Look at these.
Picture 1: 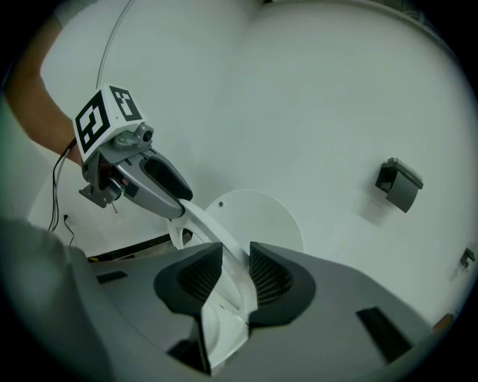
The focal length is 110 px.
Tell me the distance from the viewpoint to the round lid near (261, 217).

291 millimeters

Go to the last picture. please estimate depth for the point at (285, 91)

439 millimeters

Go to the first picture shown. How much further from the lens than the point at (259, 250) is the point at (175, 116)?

471 millimeters

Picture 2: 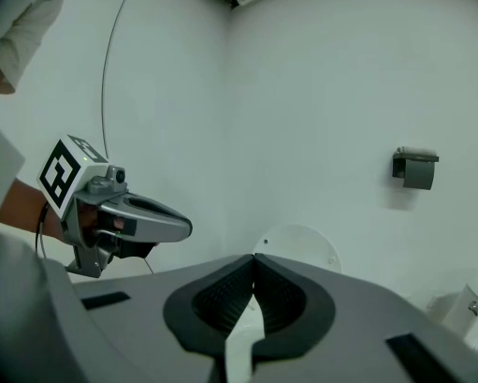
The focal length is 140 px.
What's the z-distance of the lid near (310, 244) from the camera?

420 millimeters

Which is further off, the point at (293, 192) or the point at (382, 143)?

the point at (293, 192)

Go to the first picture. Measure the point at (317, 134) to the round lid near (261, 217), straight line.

433 millimeters

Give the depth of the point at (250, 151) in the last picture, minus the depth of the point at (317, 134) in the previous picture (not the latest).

486 millimeters

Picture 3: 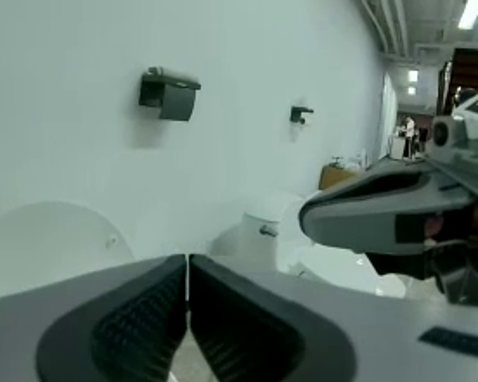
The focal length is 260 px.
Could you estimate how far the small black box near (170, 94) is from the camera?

694 millimeters

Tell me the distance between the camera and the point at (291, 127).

1616 millimeters

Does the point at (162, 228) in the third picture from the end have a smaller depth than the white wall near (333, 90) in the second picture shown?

nope

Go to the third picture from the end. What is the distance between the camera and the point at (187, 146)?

726 millimeters

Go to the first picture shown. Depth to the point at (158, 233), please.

782 millimeters

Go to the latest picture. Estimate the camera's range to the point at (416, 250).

140 millimeters

